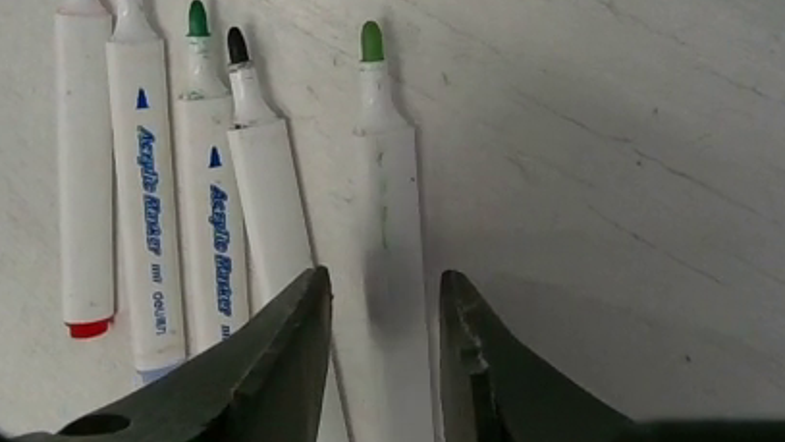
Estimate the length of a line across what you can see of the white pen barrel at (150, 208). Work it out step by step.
Physical size ≈ 1.3 cm
Opposite edges: (119, 211), (173, 207)
Apparent size = √((173 - 119)² + (211 - 207)²) = 54 px
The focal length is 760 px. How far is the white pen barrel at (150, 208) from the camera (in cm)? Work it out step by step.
Distance from the camera = focal length · physical size / apparent size = 760 · 1.3 / 54 = 18.3 cm
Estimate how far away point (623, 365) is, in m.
0.142
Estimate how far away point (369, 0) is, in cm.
14.6
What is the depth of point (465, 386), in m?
0.092
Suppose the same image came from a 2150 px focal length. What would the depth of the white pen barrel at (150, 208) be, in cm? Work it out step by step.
Distance from the camera = focal length · physical size / apparent size = 2150 · 1.3 / 54 = 51.8 cm
